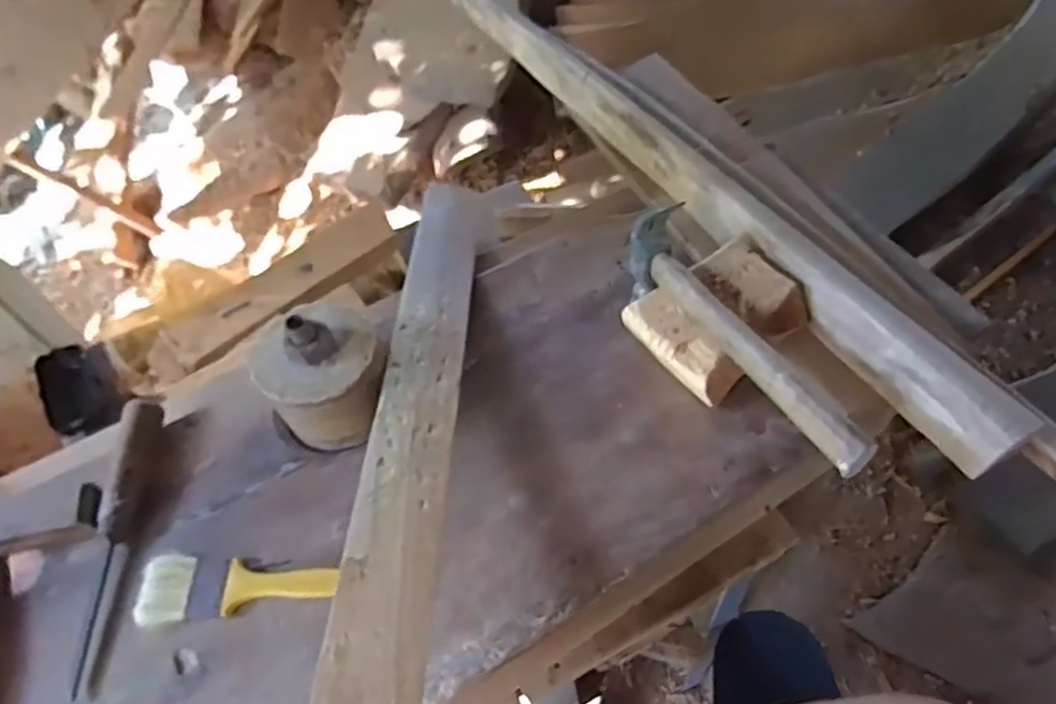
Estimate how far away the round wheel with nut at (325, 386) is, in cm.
58.4
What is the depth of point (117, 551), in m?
0.54
